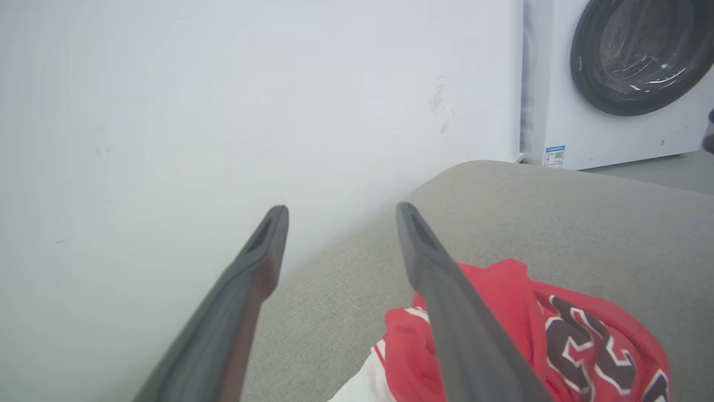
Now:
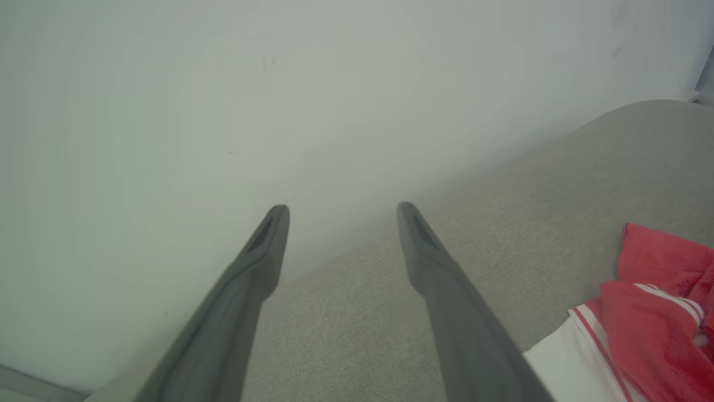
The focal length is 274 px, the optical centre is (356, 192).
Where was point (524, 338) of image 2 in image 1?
[331, 386]
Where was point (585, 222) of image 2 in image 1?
[401, 264]
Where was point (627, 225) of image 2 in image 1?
hidden
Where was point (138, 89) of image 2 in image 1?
out of view
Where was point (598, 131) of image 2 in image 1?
[425, 190]
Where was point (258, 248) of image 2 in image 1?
on the gripper
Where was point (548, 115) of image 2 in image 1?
[399, 182]
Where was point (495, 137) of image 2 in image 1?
[356, 204]
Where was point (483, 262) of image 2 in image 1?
[313, 317]
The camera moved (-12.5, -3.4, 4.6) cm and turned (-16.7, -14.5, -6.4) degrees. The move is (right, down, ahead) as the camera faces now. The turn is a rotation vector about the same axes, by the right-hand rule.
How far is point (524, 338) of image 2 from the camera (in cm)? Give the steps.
In image 1: (331, 386)
Lens distortion: small
With the camera's turn undone = (331, 386) rotated by (16.7, 14.5, 6.4) degrees = (385, 285)
Parallax in x = 385 - 524 = -139 px
Pixels from centre = 385 - 356 = 29 px
Depth = (focal length * move right - pixels from centre * move ahead) / parallax = (274 * (-12.5) - 29 * 4.6) / (-139) = (-3425 - 133.4) / (-139) = -3558.4 / (-139) = 25.6 cm
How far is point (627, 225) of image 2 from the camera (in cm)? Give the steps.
In image 1: hidden, so can't triangulate
Depth by eye: about 29.1 cm
